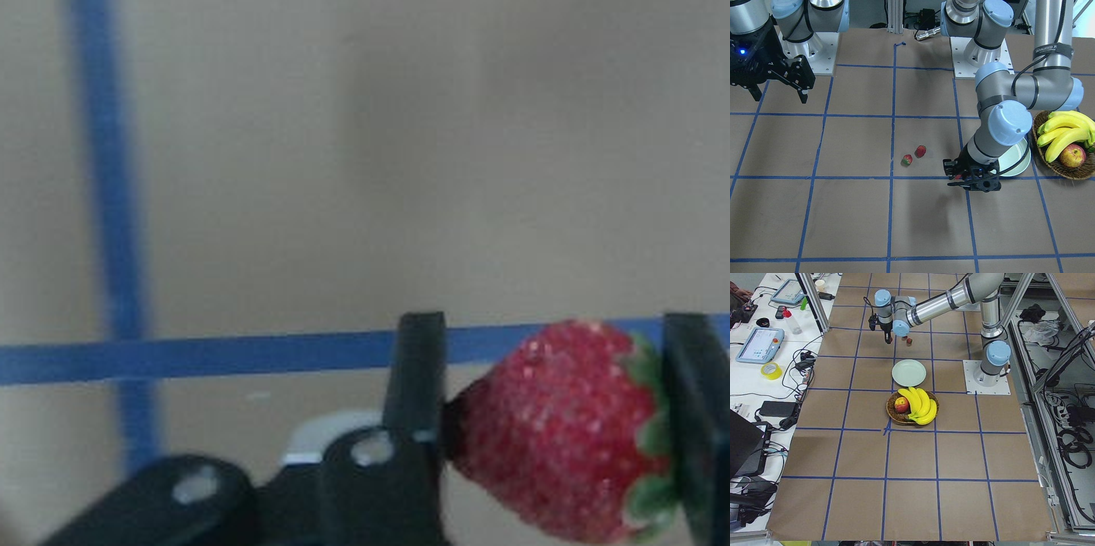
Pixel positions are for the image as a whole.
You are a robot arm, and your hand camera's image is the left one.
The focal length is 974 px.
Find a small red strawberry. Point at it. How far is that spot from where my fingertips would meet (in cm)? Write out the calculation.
Where the fingertips would meet: pixel (556, 378), depth ~ 15.9 cm
Small red strawberry: pixel (566, 429), depth ~ 13.4 cm
Ahead = object depth - fingertip depth = 13.4 - 15.9 = -2.5 cm
Right of the fingertips ~ 0.0 cm
Down from the fingertips ~ 0.1 cm
Distance = sqrt(ahead**2 + right**2 + down**2) = sqrt((-2.5)**2 + 0.0**2 + 0.1**2) = 2.5 cm
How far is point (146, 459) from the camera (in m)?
0.220
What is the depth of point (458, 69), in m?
0.210
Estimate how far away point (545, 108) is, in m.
0.215
